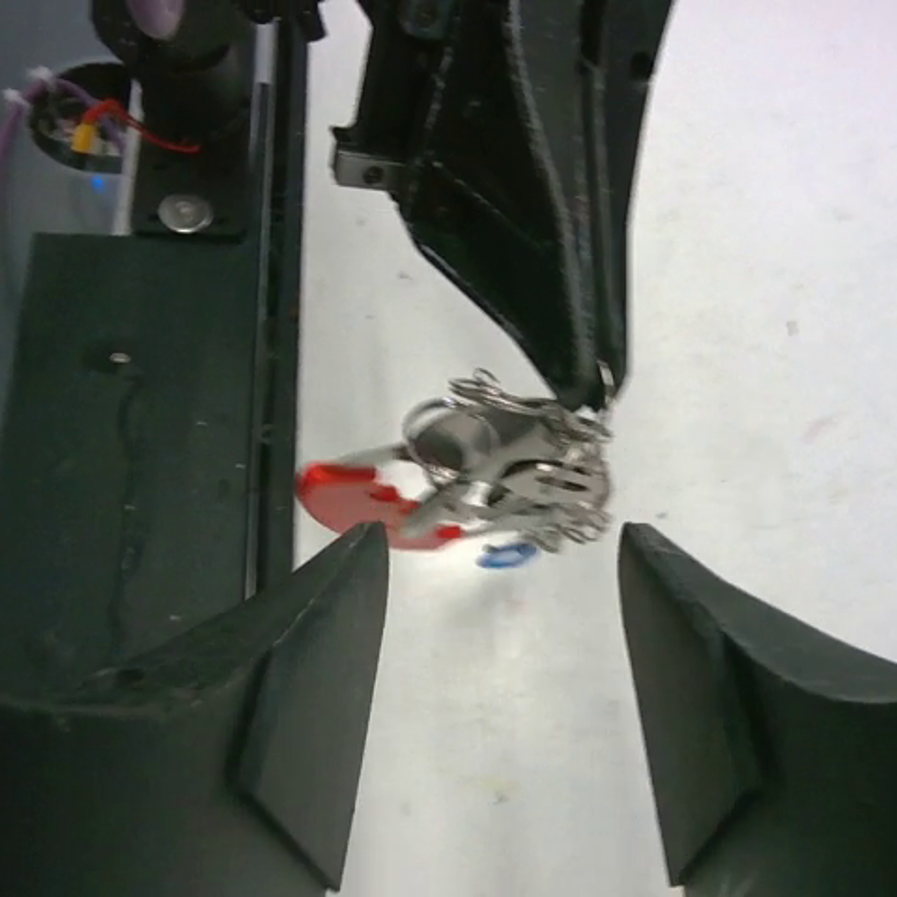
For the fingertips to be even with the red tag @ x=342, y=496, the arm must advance 0.047 metres.
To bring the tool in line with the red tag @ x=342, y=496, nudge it left.
